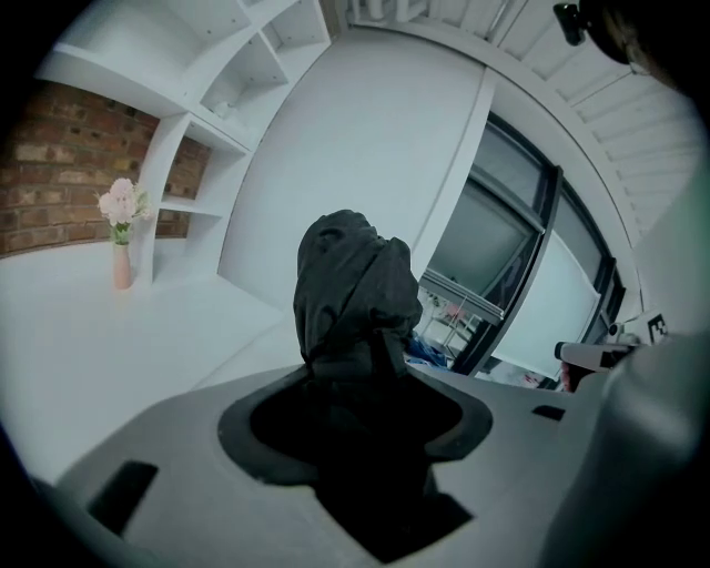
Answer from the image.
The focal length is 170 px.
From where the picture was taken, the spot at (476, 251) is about 120.1 cm away.
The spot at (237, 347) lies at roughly 37.9 cm from the camera.
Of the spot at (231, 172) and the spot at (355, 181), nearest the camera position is the spot at (231, 172).
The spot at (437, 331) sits 168.9 cm from the camera.
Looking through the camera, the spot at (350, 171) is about 74.1 cm away.
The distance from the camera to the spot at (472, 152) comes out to 64.4 cm.
